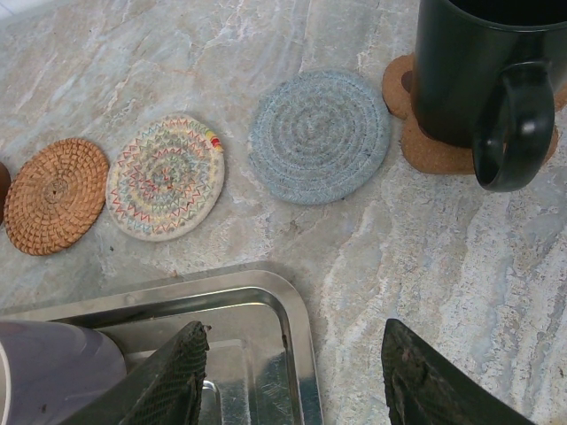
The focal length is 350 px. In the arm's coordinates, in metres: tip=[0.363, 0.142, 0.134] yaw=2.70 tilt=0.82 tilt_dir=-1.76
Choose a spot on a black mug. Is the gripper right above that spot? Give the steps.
Black mug: at (484, 84)
Where the gripper would land: (346, 336)
Error right in the image ≈ 0.078 m
Error up in the image ≈ 0.109 m
Image right, in the arm's axes = (cos(yaw), sin(yaw)) = (cos(2.70), sin(2.70)) = (-0.904, 0.427)
Image up, in the arm's axes = (-sin(yaw), cos(yaw)) = (-0.427, -0.904)
Move = error right · image right + error up · image up = 0.078 · (-0.904, 0.427) + 0.109 · (-0.427, -0.904) = (-0.117, -0.065) m
Goal = tip + move = (0.363, 0.142) + (-0.117, -0.065) = (0.246, 0.077) m
Distance to move = √((-0.117)² + (-0.065)²) = 0.134 m
Lined up (within 0.02 m)? 0.134 ≥ 0.02, so no
